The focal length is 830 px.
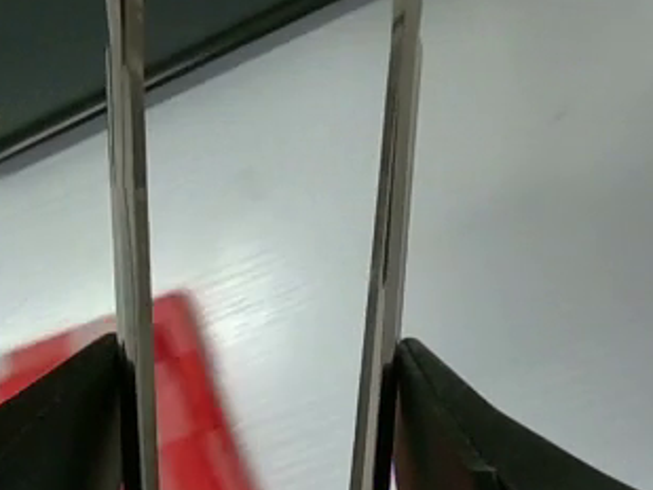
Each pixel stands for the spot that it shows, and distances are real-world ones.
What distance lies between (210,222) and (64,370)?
209 millimetres

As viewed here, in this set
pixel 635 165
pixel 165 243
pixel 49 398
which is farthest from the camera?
pixel 165 243

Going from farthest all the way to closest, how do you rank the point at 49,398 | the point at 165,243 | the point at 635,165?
the point at 165,243 → the point at 635,165 → the point at 49,398

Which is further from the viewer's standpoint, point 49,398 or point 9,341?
point 9,341

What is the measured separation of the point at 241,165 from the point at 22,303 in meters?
0.109

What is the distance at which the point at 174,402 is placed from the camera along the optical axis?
12.53 inches

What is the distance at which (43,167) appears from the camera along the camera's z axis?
338mm

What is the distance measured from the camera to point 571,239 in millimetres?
313

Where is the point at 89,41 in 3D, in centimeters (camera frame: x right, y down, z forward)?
(-9.6, -8.3, 33.2)

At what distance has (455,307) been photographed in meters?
0.317

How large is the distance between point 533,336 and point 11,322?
0.688 feet

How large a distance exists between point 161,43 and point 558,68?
0.154 meters

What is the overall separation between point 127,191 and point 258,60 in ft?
0.243

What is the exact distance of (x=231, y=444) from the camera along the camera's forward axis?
323mm

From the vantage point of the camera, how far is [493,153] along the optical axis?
316mm

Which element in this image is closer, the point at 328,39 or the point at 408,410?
the point at 408,410

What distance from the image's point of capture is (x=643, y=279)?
0.310 meters

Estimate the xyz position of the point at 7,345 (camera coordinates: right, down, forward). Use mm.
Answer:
(-133, 42, 339)

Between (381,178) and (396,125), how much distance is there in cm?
2.1

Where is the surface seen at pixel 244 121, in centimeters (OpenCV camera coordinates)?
(-3.3, -4.9, 32.8)

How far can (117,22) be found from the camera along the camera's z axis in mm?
329

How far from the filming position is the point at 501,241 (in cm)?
31.6

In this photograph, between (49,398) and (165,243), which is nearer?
(49,398)
